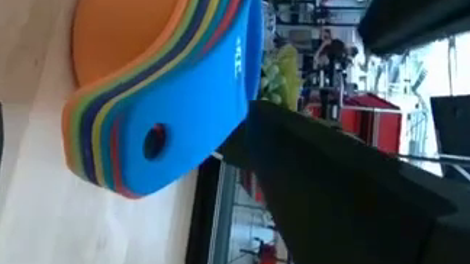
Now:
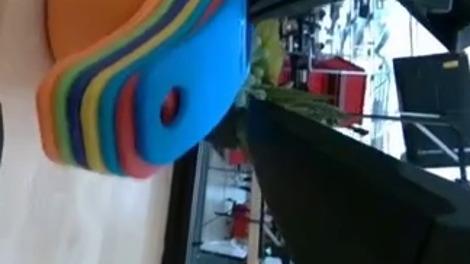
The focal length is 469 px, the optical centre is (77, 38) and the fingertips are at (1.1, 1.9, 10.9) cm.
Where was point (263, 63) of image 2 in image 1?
[281, 90]
